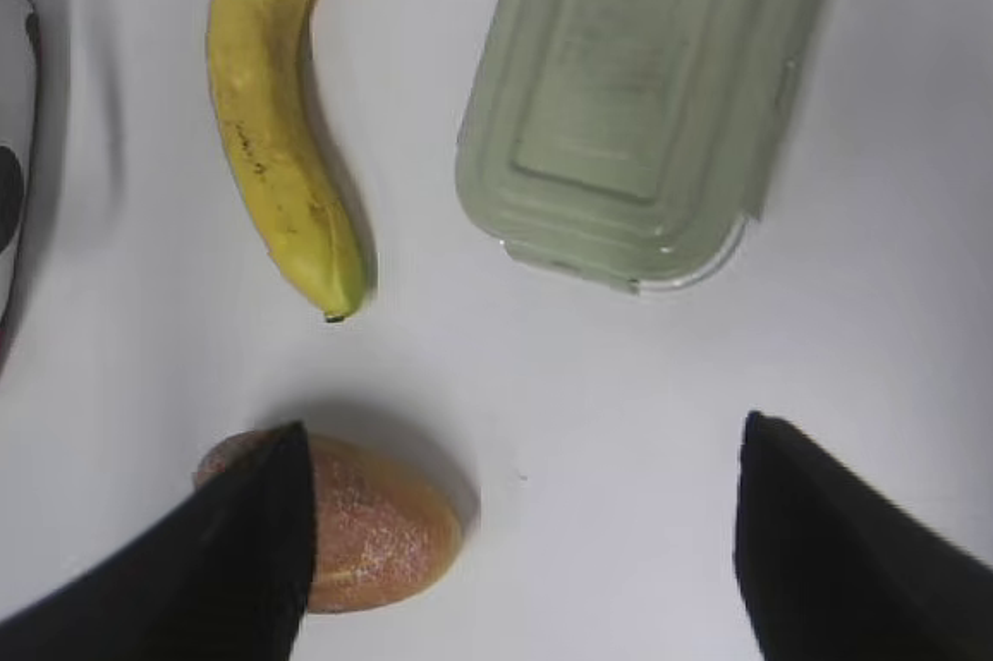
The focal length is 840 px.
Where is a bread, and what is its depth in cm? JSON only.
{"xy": [382, 531], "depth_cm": 30.4}
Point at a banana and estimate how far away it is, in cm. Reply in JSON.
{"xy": [279, 129], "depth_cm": 35.6}
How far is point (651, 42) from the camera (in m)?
0.287
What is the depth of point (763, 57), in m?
0.277
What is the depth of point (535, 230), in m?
0.296
